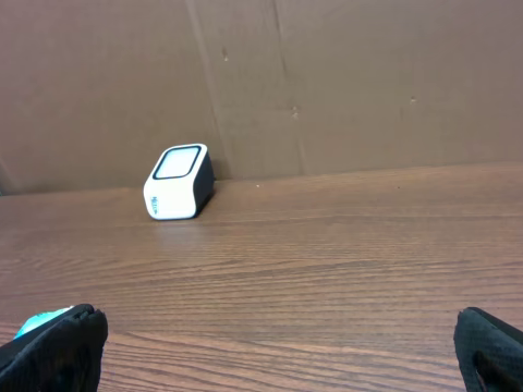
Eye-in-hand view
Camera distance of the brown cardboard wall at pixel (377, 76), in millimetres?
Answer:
534 mm.
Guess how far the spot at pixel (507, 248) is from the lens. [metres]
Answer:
0.356 m.
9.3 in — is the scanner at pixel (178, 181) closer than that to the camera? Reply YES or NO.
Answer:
NO.
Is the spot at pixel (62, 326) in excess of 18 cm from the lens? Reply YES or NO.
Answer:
NO.
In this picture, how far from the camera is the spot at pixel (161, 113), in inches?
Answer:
27.1 in.
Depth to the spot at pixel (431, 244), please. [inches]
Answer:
15.4 in.
